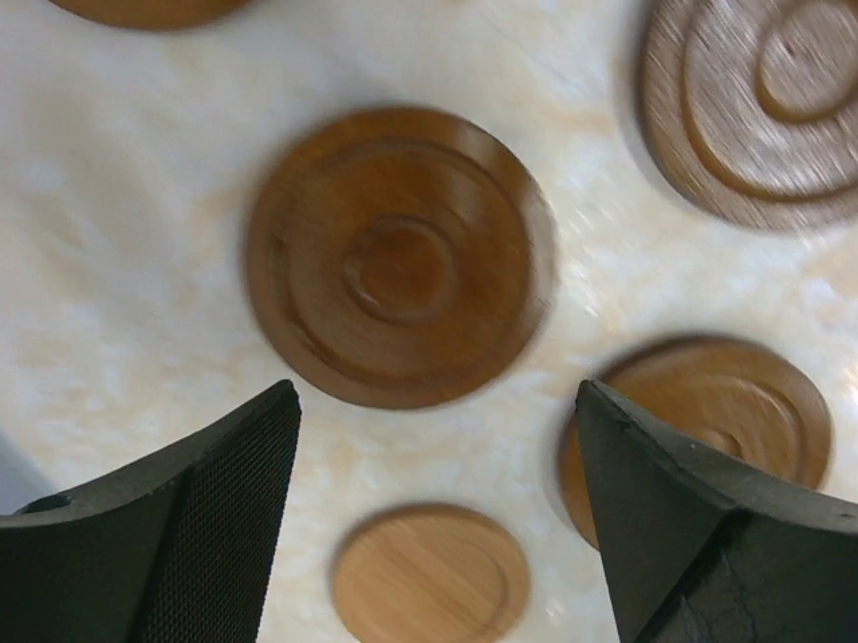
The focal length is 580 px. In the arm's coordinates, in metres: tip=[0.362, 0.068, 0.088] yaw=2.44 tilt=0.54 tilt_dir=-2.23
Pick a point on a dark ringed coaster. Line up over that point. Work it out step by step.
Dark ringed coaster: at (400, 255)
Going straight down, the gripper lands at: (442, 317)
Error right in the picture ≈ -0.015 m
Error up in the picture ≈ 0.023 m
Picture right, in the arm's axes = (cos(yaw), sin(yaw)) = (cos(2.44), sin(2.44)) = (-0.764, 0.645)
Picture up, in the arm's axes = (-sin(yaw), cos(yaw)) = (-0.645, -0.764)
Move = error right · picture right + error up · picture up = -0.015 · (-0.764, 0.645) + 0.023 · (-0.645, -0.764) = (-0.003, -0.027) m
Goal = tip + move = (0.362, 0.068) + (-0.003, -0.027) = (0.359, 0.041) m
Length of the move = √((-0.003)² + (-0.027)²) = 0.027 m
Lined up before the move (within 0.02 m)? 0.027 ≥ 0.02, so no
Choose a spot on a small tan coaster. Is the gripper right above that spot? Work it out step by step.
Small tan coaster: at (429, 576)
Going straight down, the gripper lands at: (442, 317)
Error right in the picture ≈ -0.006 m
Error up in the picture ≈ -0.124 m
Picture right, in the arm's axes = (cos(yaw), sin(yaw)) = (cos(2.44), sin(2.44)) = (-0.764, 0.645)
Picture up, in the arm's axes = (-sin(yaw), cos(yaw)) = (-0.645, -0.764)
Move = error right · picture right + error up · picture up = -0.006 · (-0.764, 0.645) + (-0.124) · (-0.645, -0.764) = (0.085, 0.091) m
Goal = tip + move = (0.362, 0.068) + (0.085, 0.091) = (0.447, 0.159) m
Length of the move = √(0.085² + 0.091²) = 0.125 m
Lined up (within 0.02 m)? 0.125 ≥ 0.02, so no
